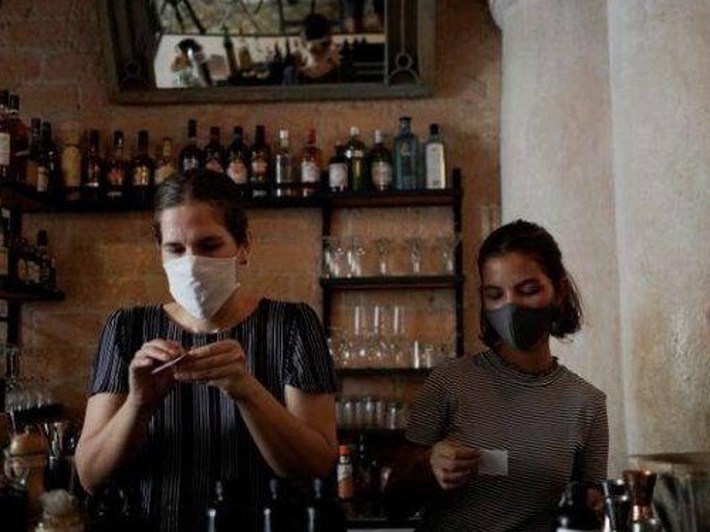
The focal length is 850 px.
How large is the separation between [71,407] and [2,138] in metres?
1.13

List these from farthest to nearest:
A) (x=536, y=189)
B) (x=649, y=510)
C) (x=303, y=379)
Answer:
(x=536, y=189) > (x=303, y=379) > (x=649, y=510)

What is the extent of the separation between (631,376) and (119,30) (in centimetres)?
242

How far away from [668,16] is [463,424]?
1.32 m

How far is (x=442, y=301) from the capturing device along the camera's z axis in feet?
11.3

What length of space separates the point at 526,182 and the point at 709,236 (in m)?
0.94

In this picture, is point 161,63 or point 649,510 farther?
point 161,63

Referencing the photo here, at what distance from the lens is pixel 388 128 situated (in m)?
3.53

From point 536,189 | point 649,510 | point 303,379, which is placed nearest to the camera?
point 649,510

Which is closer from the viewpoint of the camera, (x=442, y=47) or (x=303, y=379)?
(x=303, y=379)

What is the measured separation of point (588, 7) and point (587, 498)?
232cm

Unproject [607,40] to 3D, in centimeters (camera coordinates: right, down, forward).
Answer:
(89, -80, 304)

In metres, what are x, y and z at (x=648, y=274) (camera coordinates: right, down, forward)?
(0.79, 0.02, 2.32)

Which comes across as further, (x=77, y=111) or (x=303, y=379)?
(x=77, y=111)

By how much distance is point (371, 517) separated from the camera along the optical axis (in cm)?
291

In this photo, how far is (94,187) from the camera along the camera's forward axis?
11.1 ft

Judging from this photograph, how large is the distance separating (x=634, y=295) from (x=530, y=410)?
2.66 ft

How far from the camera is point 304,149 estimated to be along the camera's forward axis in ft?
11.4

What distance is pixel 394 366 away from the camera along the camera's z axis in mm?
3282

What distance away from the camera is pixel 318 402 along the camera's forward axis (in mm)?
1510

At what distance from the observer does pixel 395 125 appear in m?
3.53

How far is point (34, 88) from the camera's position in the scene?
11.8 ft

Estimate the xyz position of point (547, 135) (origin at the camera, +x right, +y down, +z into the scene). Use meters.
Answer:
(0.68, -0.46, 3.04)
